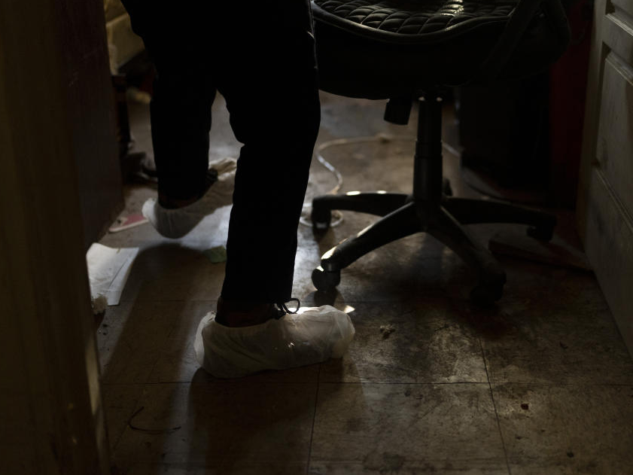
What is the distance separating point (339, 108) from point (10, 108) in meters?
2.37

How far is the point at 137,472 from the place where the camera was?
3.42 feet

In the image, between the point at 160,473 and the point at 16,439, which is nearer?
the point at 16,439

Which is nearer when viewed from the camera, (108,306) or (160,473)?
(160,473)

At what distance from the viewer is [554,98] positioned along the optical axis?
1.93 m

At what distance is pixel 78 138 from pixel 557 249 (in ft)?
3.48

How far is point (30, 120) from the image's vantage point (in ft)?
2.46

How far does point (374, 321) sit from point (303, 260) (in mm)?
308

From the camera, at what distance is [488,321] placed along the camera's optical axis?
4.69ft

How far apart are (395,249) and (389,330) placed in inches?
15.0

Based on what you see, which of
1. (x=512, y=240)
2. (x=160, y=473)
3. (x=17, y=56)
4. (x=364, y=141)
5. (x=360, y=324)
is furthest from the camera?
(x=364, y=141)

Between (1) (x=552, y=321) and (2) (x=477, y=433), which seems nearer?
(2) (x=477, y=433)

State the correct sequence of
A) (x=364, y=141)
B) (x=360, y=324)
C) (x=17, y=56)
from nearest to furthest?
(x=17, y=56) < (x=360, y=324) < (x=364, y=141)

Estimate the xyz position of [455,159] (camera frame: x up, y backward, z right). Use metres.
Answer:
(0.24, -2.38, 0.44)

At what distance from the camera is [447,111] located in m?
3.03

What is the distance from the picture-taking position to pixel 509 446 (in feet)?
3.53

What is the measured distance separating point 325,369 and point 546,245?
2.34 feet

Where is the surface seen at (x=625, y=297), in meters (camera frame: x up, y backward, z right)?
(-0.11, -1.34, 0.54)

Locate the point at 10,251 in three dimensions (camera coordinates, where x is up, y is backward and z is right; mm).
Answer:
(-15, -779, -314)

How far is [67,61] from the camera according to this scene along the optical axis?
1484 millimetres

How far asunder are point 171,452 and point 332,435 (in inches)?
9.1

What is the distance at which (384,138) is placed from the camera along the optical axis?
101 inches

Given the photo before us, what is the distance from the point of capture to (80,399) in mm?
867
